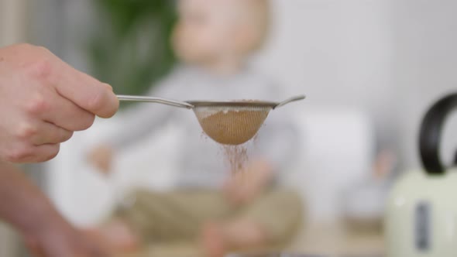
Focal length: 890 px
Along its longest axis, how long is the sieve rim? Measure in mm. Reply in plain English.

The actual length of the sieve rim is close to 77 millimeters.

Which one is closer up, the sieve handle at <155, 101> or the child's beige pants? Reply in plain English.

Out of the sieve handle at <155, 101> and the child's beige pants, closest to the camera is the sieve handle.

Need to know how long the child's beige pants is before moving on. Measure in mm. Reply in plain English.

The estimate for the length of the child's beige pants is 343 millimeters.

